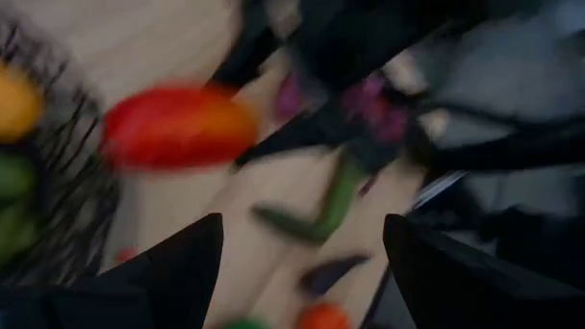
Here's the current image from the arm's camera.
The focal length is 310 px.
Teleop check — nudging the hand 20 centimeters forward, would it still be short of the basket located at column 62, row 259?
No
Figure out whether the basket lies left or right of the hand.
The answer is left.
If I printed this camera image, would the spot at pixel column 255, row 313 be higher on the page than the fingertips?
No.
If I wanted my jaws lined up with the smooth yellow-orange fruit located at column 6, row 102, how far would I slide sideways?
Around 23.2 centimeters to the left.
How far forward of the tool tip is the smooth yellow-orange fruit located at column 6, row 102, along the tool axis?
Estimated 15.8 centimeters.
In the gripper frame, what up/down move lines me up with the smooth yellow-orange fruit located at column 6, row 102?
Move 2.6 centimeters up.
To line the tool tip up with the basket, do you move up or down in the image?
Go down to aim at the basket.
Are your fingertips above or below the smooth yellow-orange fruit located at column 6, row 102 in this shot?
The fingertips appear below the smooth yellow-orange fruit located at column 6, row 102 in the shot.
